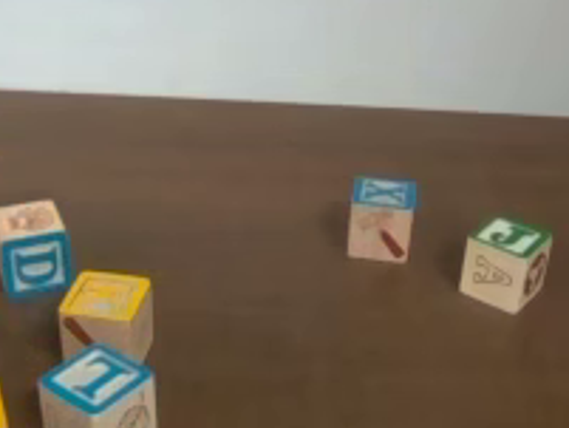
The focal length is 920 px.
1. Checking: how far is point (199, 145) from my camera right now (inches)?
From the viewpoint of this photo, point (199, 145) is 22.7 in away.
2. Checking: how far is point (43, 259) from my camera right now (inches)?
From the viewpoint of this photo, point (43, 259) is 16.6 in away.
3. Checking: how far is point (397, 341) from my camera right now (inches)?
From the viewpoint of this photo, point (397, 341) is 16.1 in away.
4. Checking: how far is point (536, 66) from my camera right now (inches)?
From the viewpoint of this photo, point (536, 66) is 24.5 in away.
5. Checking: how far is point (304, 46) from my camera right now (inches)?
From the viewpoint of this photo, point (304, 46) is 24.4 in away.
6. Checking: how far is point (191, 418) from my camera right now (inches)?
From the viewpoint of this photo, point (191, 418) is 14.2 in away.
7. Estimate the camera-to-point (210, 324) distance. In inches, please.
Point (210, 324) is at a depth of 16.3 in.
